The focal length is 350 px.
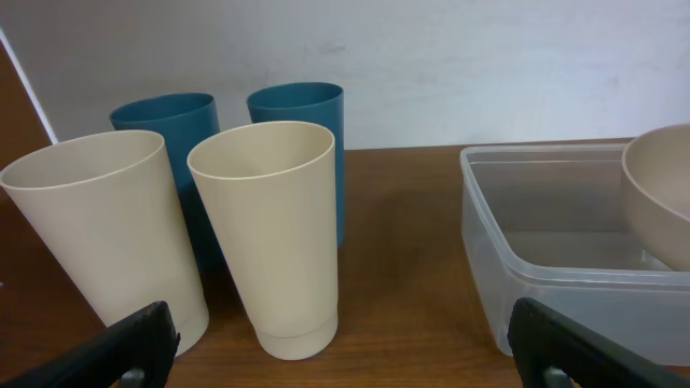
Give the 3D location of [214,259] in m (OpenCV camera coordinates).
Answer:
(-0.139, 0.068, 0.368)

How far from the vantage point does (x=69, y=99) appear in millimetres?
600

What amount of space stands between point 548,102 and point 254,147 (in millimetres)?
535

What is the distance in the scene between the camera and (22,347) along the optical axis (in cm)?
30.1

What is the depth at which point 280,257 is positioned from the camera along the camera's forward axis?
0.689 ft

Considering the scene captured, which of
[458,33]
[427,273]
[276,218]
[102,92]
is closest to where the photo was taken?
[276,218]

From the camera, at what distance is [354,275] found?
1.157 feet

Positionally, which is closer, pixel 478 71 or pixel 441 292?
pixel 441 292

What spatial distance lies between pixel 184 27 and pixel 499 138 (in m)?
0.551

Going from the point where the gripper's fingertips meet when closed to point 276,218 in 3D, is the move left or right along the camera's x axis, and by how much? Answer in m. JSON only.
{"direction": "left", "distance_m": 0.037}

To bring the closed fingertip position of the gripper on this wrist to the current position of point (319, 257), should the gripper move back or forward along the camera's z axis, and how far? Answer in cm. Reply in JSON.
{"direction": "forward", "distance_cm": 13.1}

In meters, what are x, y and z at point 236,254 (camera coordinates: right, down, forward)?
(-0.067, 0.037, 0.213)

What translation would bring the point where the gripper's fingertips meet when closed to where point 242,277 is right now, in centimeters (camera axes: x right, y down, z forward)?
(-6.7, 2.0, 13.2)

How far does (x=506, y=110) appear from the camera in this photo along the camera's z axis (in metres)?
0.592

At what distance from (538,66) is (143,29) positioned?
62.7 centimetres

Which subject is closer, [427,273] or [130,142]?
[130,142]

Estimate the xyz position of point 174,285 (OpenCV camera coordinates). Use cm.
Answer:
(-12.5, 6.6, 25.3)

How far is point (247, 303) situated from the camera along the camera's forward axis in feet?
0.815

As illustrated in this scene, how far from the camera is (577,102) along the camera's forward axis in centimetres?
58.2

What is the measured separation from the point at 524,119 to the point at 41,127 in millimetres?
845

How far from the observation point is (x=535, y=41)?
1.761 feet

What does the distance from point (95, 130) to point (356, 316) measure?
1.991ft

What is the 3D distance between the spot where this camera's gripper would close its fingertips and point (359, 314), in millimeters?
227

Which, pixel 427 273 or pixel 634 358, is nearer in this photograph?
pixel 634 358

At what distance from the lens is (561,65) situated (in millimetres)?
554

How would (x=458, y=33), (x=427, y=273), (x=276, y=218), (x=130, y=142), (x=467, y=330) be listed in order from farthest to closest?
(x=458, y=33), (x=427, y=273), (x=467, y=330), (x=130, y=142), (x=276, y=218)

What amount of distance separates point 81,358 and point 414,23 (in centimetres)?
57.0
